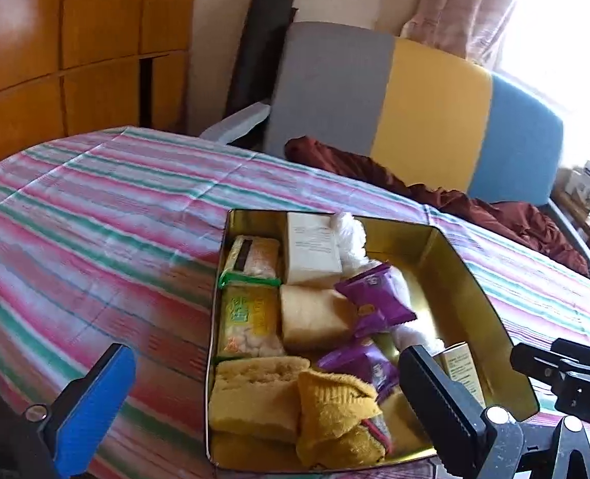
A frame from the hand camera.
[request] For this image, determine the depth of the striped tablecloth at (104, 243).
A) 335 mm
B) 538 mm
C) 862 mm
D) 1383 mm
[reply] A) 335 mm
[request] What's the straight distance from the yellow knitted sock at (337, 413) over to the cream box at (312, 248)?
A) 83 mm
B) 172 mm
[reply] B) 172 mm
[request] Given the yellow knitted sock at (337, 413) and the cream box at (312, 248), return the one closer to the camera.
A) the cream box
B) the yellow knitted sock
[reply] B) the yellow knitted sock
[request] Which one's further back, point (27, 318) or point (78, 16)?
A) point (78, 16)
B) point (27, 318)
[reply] A) point (78, 16)
